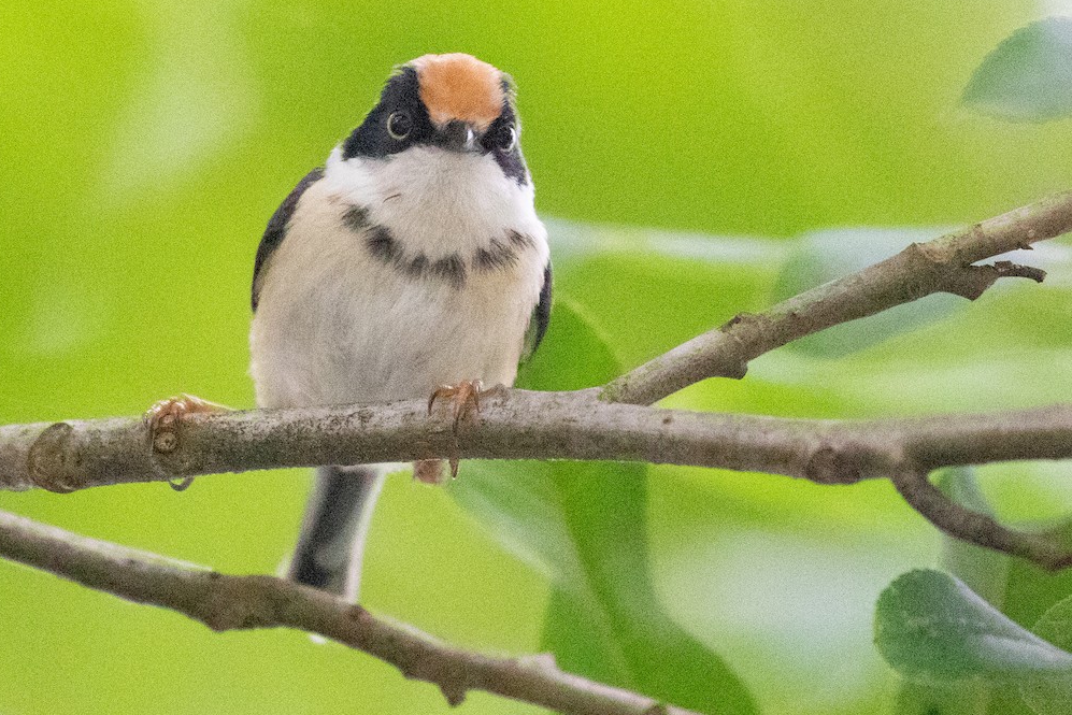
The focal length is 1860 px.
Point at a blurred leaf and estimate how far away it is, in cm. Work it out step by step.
Pixel: (844, 261)
Opposite edges: (784, 263), (962, 305)
Size in the image = √((962 − 784)² + (305 − 263)²) = 183 px
Physical size ≈ 3.0 cm
Distance = focal length × physical size / size in the image = 1860 × 3.0 / 183 = 30.5 cm
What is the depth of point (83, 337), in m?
0.373
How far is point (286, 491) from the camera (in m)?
0.415
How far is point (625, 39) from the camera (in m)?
0.354
